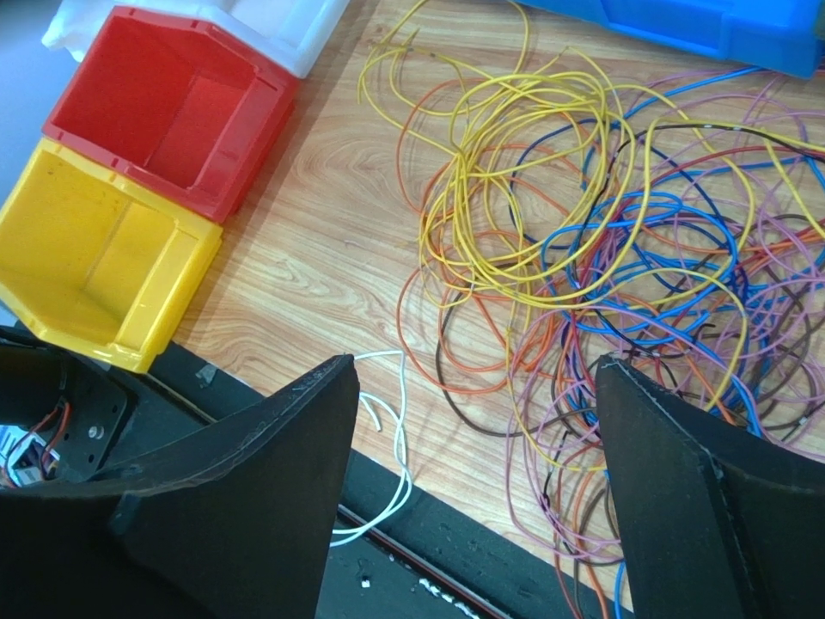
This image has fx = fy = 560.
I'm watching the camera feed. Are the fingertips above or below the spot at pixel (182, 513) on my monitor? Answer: above
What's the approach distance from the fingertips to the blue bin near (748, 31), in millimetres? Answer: 172 mm
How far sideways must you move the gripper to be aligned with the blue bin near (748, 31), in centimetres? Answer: right 12.3 cm
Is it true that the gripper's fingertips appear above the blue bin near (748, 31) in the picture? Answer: no
